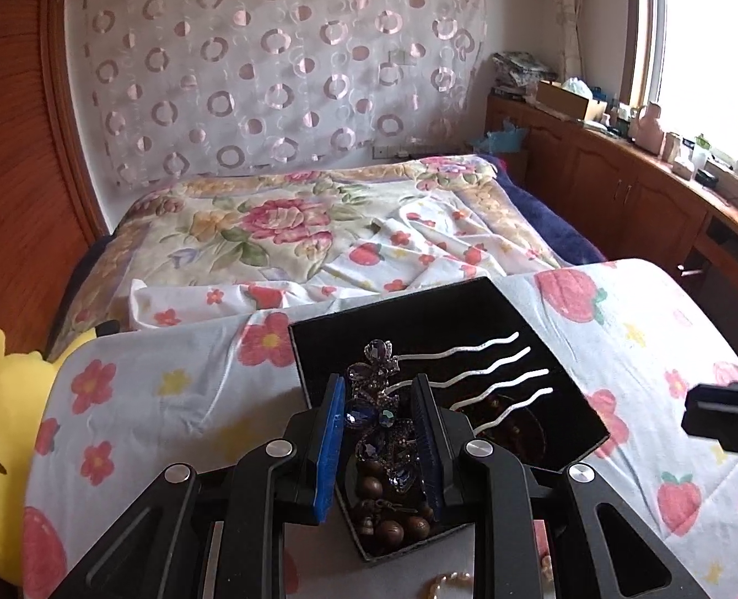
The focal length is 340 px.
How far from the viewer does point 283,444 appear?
0.265 ft

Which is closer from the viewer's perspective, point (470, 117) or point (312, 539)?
point (312, 539)

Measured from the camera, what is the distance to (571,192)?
137.5 centimetres

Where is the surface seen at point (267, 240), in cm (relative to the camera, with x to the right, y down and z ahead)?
(-26.4, -15.1, 84.2)

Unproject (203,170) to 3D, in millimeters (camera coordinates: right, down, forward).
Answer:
(-955, -737, 1687)

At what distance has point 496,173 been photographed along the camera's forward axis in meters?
1.176

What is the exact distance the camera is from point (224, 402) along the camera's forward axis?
206mm

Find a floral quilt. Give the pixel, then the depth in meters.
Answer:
(292, 217), 0.947 meters

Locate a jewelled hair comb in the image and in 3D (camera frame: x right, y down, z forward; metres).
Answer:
(375,415), at (0.002, 0.044, 0.123)

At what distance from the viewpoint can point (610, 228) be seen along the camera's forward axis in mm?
1191

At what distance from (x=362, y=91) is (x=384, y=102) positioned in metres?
0.145

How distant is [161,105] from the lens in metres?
1.357

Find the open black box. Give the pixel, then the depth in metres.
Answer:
(435,300), 0.200 metres

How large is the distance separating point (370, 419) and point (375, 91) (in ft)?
6.405

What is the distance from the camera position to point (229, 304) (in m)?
0.578

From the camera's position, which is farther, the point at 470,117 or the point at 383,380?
the point at 470,117

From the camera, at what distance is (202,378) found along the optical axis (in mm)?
220

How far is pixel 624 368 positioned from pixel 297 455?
26.5 centimetres

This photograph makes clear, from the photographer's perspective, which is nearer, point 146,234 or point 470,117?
point 146,234

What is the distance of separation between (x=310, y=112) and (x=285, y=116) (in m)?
0.139
